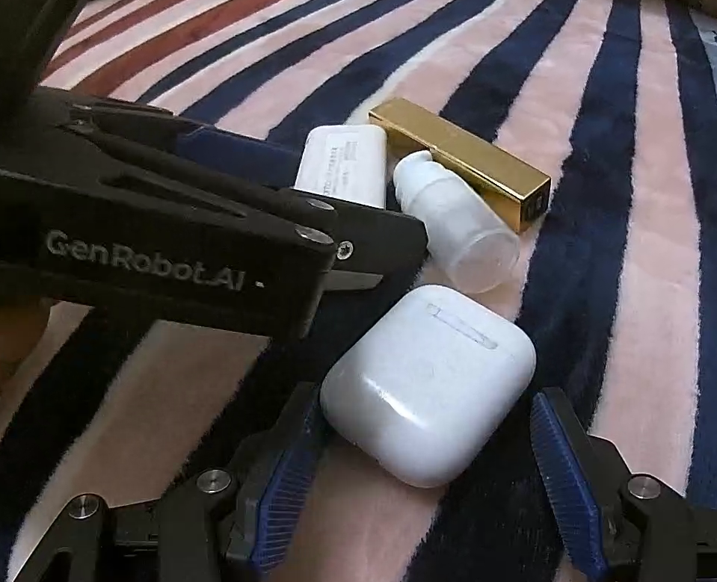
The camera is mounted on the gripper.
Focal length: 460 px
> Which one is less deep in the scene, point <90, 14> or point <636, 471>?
Point <636, 471>.
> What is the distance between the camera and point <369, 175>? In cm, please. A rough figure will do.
Approx. 16 cm.
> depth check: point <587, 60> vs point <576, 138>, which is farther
Point <587, 60>.
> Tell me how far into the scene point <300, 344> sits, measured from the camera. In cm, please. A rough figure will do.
Approx. 14 cm.
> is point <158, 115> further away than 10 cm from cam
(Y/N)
Y.
